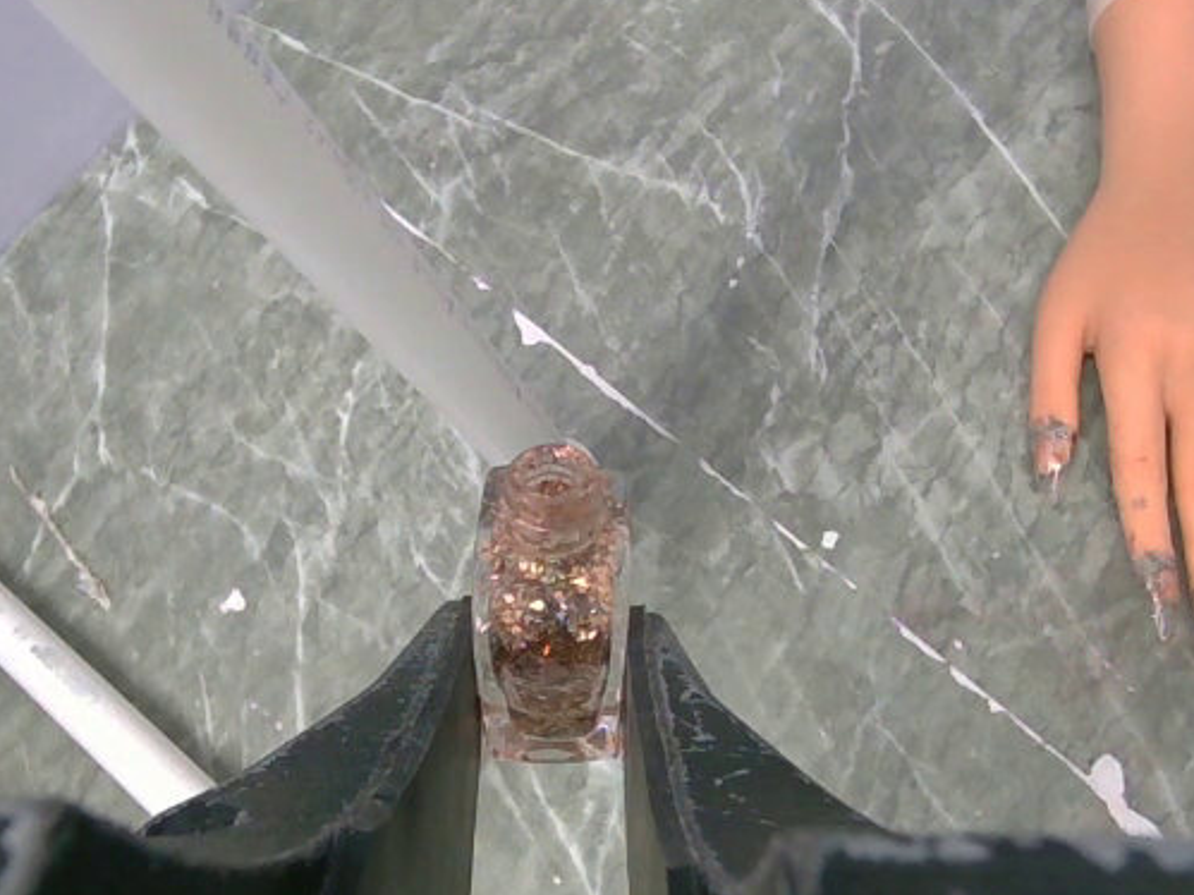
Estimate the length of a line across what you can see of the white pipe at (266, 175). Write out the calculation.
Actual size ≈ 2.4 cm
Opposite edges: (234, 207), (318, 125)
Apparent size = √((318 − 234)² + (207 − 125)²) = 117 px
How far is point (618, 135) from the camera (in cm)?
48.4
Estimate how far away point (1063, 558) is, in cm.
37.5
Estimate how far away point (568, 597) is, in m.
0.140
